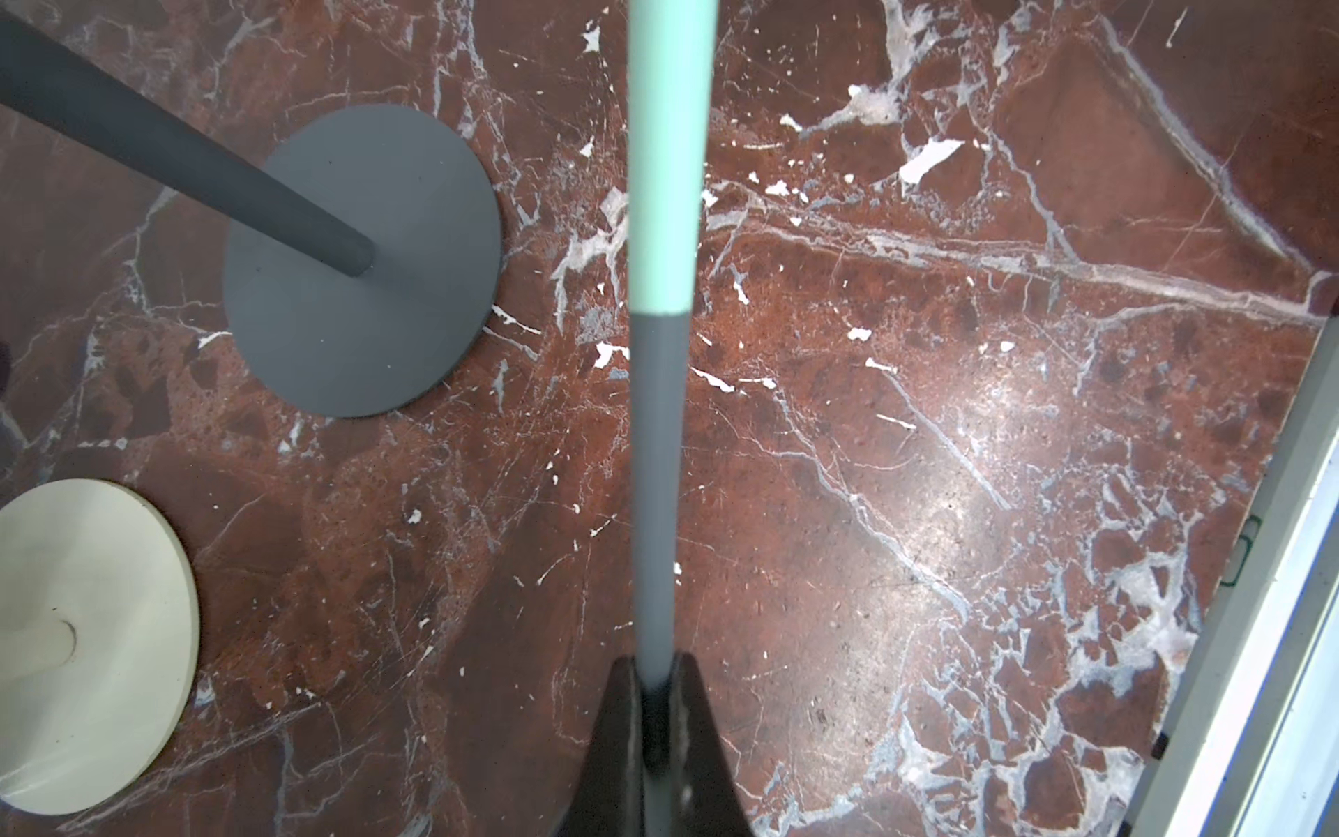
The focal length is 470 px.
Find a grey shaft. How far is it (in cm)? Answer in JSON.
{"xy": [657, 333], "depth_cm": 6.5}
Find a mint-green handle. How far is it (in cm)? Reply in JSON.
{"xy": [676, 137], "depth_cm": 5.7}
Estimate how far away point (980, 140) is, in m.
0.19
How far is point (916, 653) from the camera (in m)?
0.18
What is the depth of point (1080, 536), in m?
0.17
